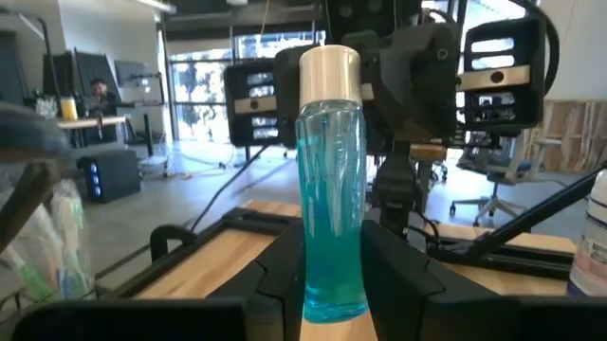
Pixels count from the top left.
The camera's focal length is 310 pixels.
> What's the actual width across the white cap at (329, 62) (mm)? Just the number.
21
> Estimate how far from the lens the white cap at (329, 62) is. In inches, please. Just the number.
4.2
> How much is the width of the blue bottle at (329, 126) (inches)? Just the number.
0.9
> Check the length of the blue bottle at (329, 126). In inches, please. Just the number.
3.6
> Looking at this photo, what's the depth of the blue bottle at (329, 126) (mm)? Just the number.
101
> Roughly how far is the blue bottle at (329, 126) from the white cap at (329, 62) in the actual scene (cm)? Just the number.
2.3
